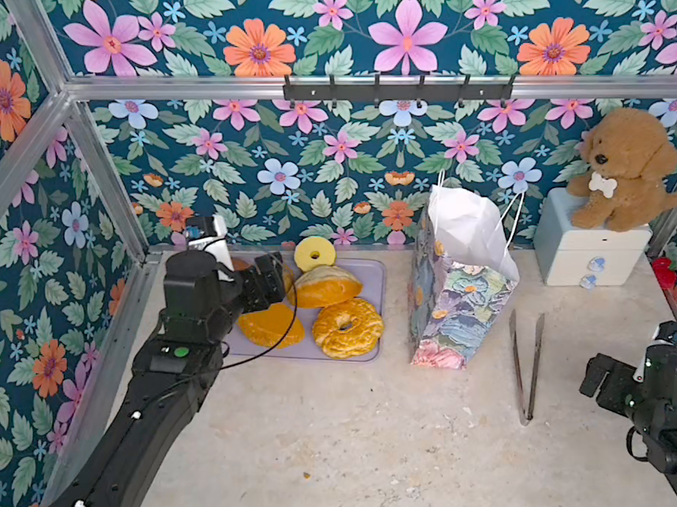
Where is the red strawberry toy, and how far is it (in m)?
(662, 271), 1.199 m
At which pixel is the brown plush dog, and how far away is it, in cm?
(630, 172), 93.1 cm
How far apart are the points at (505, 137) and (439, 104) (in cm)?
15.2
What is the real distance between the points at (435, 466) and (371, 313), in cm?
31.6
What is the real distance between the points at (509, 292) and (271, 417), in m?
0.471
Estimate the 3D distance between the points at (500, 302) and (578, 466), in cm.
31.4
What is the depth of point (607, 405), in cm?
75.5
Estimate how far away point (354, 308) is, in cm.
107.1
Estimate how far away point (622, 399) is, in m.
0.736
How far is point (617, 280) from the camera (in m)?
1.146
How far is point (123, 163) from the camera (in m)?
1.089
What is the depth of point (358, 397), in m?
0.995
